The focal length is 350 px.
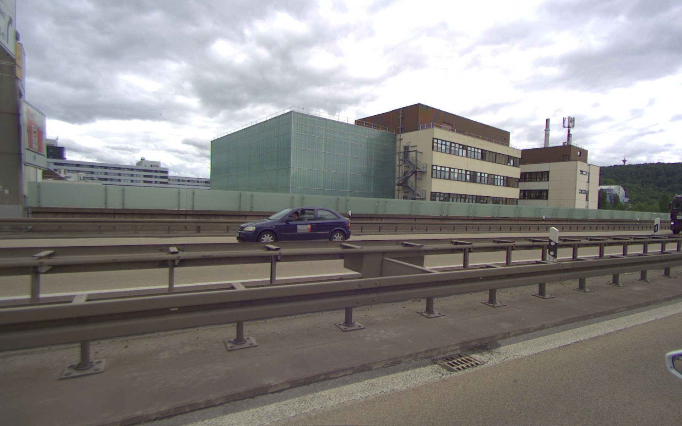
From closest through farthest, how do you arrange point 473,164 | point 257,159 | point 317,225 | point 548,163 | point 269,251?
point 269,251
point 317,225
point 257,159
point 473,164
point 548,163

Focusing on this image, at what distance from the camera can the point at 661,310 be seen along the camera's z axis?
5698 mm

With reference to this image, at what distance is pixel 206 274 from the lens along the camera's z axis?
21.0ft

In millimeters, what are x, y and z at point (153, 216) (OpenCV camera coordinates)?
(-8494, 30, 15632)

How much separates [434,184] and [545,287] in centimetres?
5281

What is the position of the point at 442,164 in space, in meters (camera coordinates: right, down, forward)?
(16.67, -8.31, 59.22)

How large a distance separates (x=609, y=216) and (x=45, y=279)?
163 feet

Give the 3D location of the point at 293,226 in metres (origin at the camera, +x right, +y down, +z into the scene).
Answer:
(-1.68, 0.35, 11.87)

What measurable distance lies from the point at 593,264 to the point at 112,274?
880cm

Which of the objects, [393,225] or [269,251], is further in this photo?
[393,225]

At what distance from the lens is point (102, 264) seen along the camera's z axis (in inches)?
173

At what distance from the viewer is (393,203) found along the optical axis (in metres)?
24.0

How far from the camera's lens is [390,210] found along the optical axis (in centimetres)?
2404

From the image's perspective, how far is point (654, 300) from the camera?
6.36m

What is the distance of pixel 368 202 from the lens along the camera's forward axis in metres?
23.1

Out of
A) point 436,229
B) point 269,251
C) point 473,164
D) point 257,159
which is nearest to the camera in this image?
point 269,251

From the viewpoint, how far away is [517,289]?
646cm

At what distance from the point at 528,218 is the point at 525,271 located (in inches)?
1181

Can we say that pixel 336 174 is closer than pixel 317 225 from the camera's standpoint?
No

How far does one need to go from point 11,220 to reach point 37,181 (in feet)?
6.68

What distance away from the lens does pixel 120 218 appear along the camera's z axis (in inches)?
595

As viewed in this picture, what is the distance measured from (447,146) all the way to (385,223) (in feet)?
135

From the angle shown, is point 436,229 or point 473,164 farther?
point 473,164
